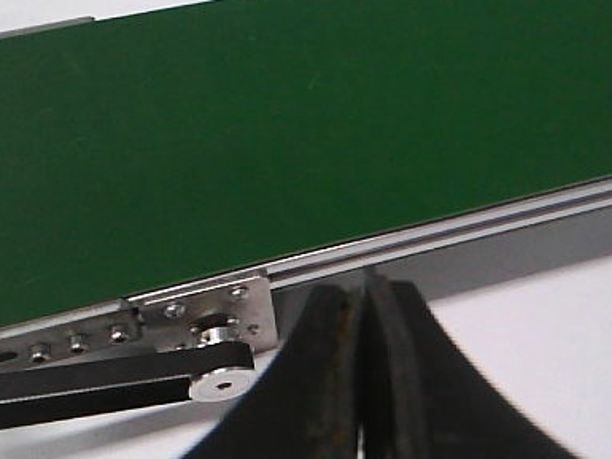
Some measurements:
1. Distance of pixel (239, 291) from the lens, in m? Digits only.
0.308
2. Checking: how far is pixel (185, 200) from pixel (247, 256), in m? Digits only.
0.038
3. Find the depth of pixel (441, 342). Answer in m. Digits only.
0.099
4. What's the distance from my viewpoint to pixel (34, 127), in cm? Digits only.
34.7
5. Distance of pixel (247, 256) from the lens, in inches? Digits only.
12.1
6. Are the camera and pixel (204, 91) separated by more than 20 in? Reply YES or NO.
NO
